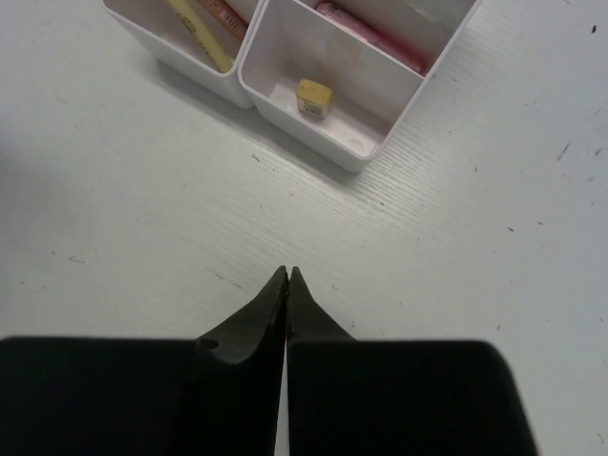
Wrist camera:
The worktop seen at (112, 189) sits 294 mm from the camera.
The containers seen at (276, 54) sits 248 mm from the camera.
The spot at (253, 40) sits 209 mm from the camera.
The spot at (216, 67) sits 258 mm from the camera.
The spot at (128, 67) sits 292 mm from the camera.
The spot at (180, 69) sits 278 mm from the camera.
